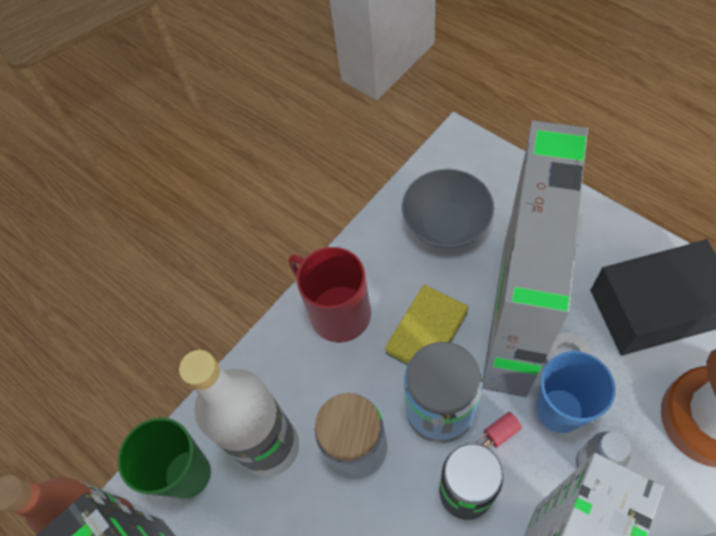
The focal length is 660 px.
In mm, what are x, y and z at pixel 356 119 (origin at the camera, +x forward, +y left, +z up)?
(2153, 4, 483)

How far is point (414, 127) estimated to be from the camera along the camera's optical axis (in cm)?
212.0

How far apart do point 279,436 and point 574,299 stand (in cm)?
43.6

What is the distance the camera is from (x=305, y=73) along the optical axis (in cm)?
226.6

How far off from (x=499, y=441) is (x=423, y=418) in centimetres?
11.8

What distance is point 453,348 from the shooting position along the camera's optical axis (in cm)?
71.8

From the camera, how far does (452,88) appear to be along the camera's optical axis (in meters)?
2.182

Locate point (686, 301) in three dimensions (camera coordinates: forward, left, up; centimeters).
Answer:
(79.4, -39.9, -4.0)

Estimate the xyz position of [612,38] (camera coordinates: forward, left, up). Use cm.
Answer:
(222.7, -86.2, 77.9)

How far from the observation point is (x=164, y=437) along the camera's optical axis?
0.776 meters

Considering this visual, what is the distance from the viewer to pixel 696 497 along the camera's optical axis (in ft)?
2.476

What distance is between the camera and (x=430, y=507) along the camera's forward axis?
77.5cm

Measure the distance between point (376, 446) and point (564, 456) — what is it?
0.796 feet

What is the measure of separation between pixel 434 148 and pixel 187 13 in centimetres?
178.1

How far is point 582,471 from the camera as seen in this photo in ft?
1.732

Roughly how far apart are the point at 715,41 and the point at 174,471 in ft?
7.247

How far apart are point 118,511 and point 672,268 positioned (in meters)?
0.693

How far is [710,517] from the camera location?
744 mm
